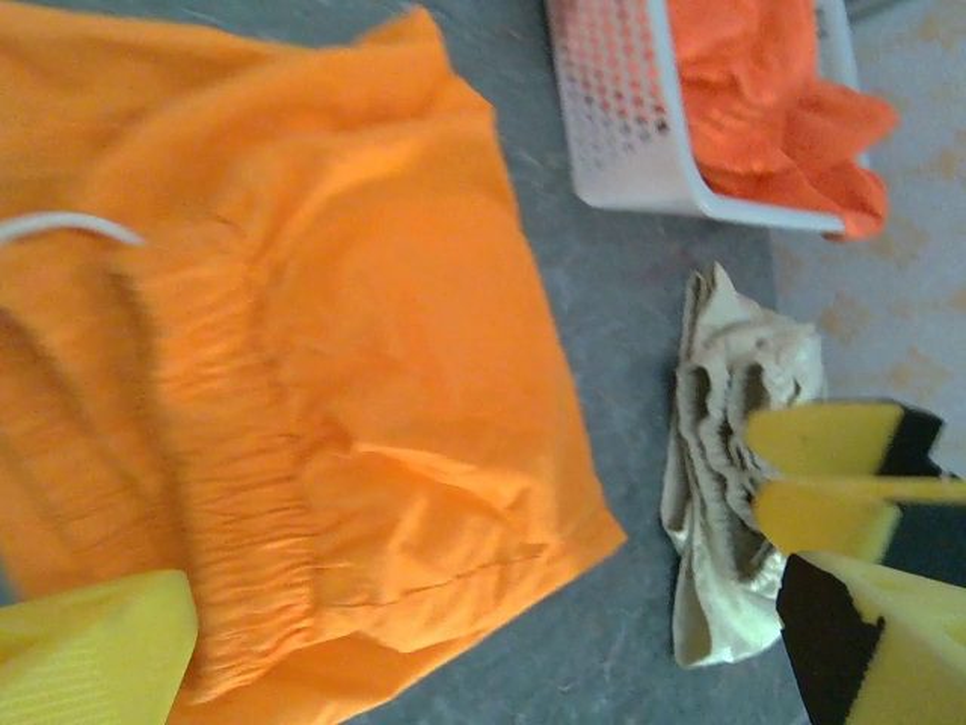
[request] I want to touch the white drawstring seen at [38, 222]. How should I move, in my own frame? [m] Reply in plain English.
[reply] Measured from the fingertips in the gripper frame, the white drawstring seen at [38, 222] lies 0.14 meters left, 0.03 meters up and 0.11 meters forward.
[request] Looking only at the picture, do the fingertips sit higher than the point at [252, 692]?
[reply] Yes.
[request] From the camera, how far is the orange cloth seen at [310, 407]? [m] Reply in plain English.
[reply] Along the camera's viewing axis, the orange cloth seen at [310, 407] is 0.22 meters out.
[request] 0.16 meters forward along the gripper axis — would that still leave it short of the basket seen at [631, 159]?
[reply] yes
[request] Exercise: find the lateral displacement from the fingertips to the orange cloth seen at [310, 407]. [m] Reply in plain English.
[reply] The lateral move that lines the hand up with the orange cloth seen at [310, 407] is 0.06 meters left.
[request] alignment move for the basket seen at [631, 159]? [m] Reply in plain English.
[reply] Getting the TCP in line with the basket seen at [631, 159] takes 0.09 meters right and 0.03 meters up.
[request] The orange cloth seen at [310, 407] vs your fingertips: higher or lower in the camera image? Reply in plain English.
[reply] The orange cloth seen at [310, 407] is higher in the camera image.
